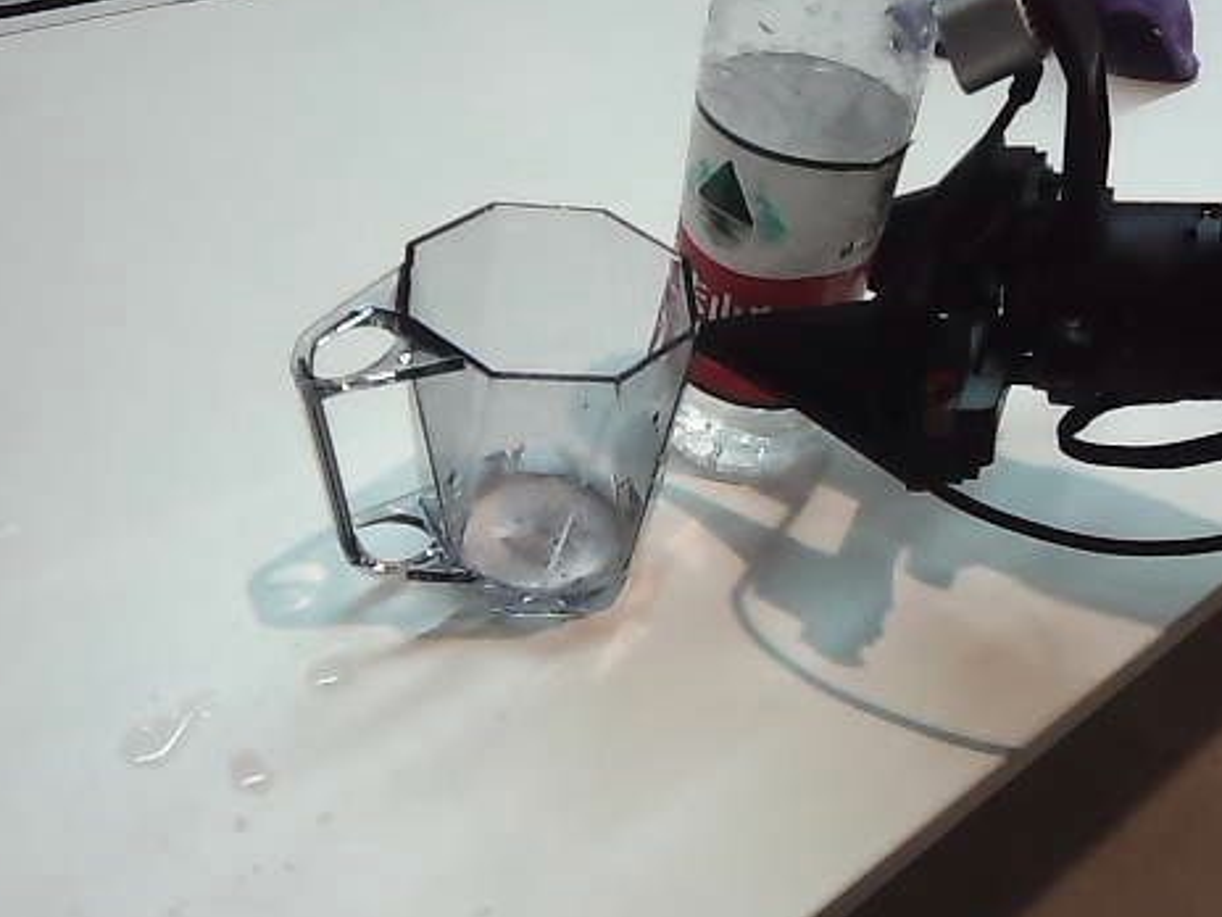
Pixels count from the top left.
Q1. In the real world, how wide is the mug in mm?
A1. Approximately 98 millimetres.

